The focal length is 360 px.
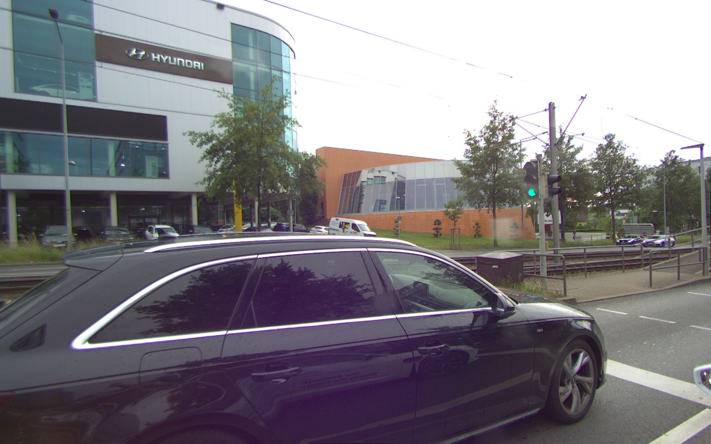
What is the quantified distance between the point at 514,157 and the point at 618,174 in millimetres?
20410

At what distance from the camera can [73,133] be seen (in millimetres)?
27574

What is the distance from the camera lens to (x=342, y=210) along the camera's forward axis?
214ft

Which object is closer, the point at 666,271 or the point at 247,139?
the point at 666,271

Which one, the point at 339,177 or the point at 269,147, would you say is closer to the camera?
the point at 269,147

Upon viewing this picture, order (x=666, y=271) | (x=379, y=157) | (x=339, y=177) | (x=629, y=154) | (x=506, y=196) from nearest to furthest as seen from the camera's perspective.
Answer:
(x=666, y=271) → (x=506, y=196) → (x=629, y=154) → (x=339, y=177) → (x=379, y=157)

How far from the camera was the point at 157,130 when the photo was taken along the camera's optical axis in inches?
1204

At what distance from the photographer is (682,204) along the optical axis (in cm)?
6296

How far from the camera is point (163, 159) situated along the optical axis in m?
31.0

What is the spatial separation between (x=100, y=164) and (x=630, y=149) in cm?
5899

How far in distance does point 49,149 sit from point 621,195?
5883 centimetres

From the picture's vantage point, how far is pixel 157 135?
3051 cm

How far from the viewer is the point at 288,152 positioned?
23.6 meters

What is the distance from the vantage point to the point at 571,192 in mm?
41043

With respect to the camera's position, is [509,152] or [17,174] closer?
[17,174]

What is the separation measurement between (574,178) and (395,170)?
24199mm

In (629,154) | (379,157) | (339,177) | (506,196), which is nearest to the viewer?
(506,196)

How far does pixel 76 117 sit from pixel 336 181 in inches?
1605

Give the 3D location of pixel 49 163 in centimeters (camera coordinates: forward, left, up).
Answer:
(2691, 2277, 435)

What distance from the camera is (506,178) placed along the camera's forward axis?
34139mm

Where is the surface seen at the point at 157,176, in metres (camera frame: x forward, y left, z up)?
(30.54, 16.82, 3.89)

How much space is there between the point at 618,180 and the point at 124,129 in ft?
178

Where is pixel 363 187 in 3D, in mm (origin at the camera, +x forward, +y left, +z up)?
(59173, -855, 5780)
